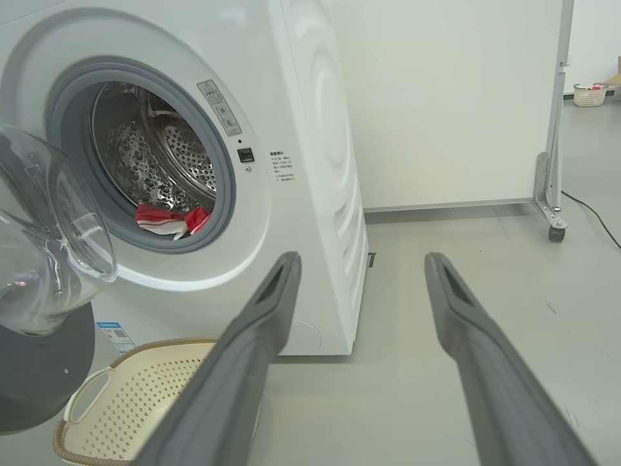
The black castor or point <317, 406>: which one is farther away from the camera?
the black castor

Is the gap between the camera and point <557, 70> smaller than 60cm? (Y/N)
N

